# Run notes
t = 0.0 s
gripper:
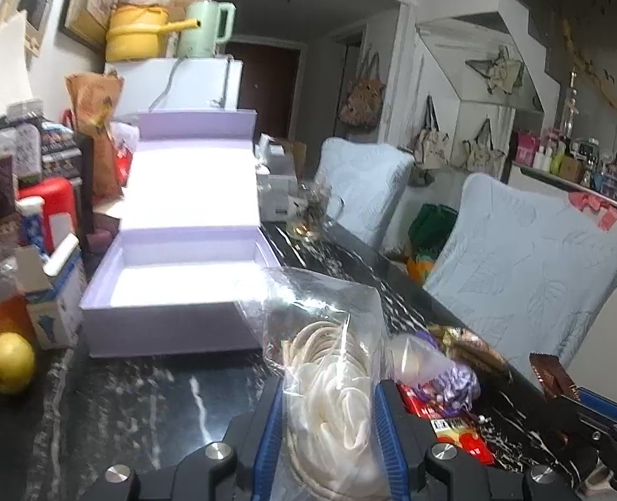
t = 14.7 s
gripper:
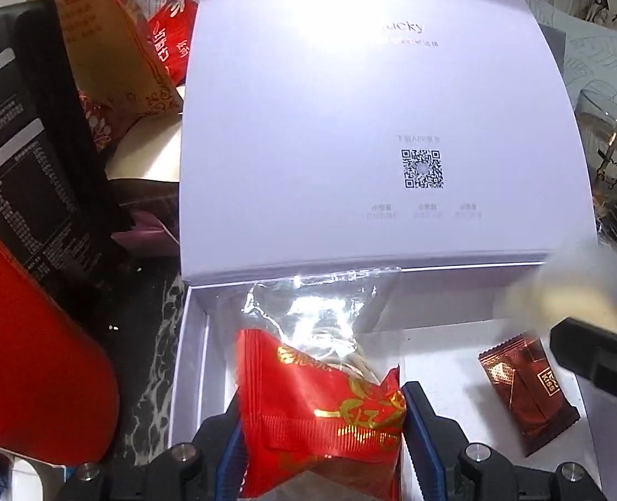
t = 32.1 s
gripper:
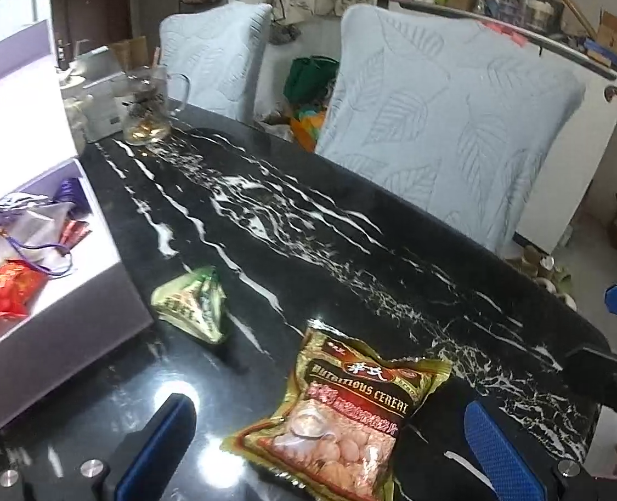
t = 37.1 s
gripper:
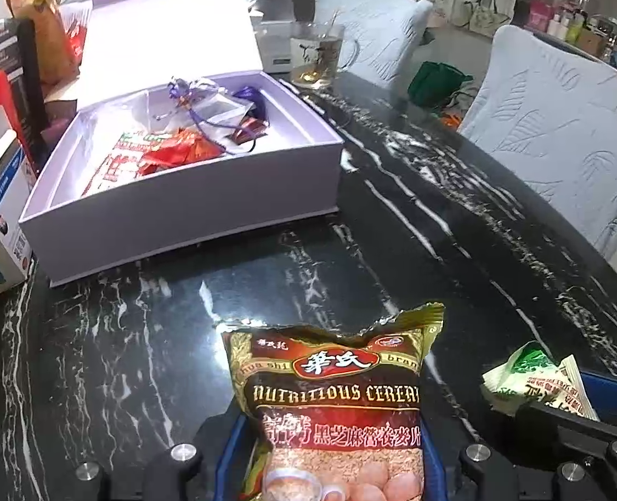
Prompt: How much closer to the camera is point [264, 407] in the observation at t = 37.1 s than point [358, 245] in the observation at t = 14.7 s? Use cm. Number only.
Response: 6.0

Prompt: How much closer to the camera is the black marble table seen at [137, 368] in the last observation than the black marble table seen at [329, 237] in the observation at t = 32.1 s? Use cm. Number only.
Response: 12.6

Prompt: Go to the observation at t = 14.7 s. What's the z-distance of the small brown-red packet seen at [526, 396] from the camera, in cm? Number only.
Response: 14.0

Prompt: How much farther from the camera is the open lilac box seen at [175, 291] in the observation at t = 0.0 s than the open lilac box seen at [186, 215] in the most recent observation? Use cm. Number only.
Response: 21.7

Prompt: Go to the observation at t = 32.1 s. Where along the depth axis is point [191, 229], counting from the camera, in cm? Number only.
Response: 28.4

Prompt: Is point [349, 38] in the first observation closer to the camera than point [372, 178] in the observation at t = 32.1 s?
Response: no

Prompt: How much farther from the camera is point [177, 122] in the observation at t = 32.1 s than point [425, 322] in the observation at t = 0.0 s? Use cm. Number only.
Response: 7.3

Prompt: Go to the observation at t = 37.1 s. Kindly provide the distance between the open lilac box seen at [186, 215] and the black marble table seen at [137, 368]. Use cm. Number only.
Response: 9.9

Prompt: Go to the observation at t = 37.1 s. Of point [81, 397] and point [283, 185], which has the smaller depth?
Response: point [81, 397]

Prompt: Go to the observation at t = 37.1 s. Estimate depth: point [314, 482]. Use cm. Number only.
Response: 6.6

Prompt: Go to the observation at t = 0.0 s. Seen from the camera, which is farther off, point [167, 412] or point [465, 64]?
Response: point [465, 64]

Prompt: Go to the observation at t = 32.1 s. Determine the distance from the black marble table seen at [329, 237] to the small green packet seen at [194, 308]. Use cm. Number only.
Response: 13.1

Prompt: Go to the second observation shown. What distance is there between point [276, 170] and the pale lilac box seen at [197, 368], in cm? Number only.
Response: 9.3

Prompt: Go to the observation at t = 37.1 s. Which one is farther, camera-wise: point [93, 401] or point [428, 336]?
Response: point [93, 401]

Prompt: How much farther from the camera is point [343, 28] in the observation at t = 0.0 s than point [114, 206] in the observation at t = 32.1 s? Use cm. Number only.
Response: 242.4

